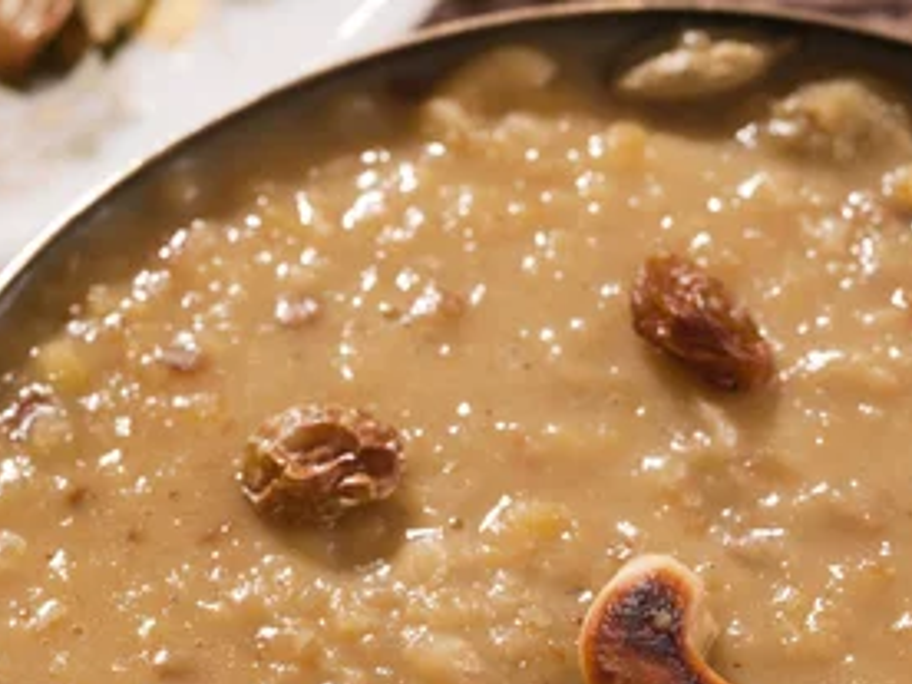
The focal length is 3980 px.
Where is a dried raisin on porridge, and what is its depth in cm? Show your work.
Location: (322, 464)
Edge pixels: (239, 477), (401, 451)
Apparent size = √((401 - 239)² + (477 - 451)²) = 164 px
Physical size ≈ 1.4 cm
Distance = focal length · physical size / apparent size = 3980 · 1.4 / 164 = 34.0 cm
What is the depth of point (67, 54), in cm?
43.9
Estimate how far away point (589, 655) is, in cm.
34.1
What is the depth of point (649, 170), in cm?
37.2
